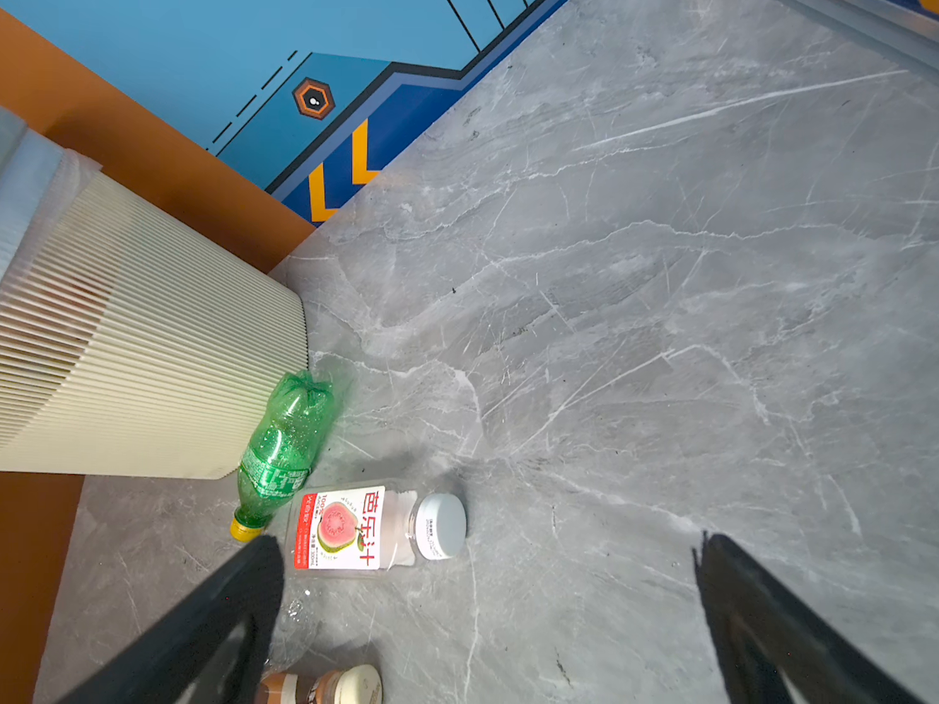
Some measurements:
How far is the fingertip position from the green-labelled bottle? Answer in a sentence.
The gap between the jaw tips and the green-labelled bottle is about 13.8 in.

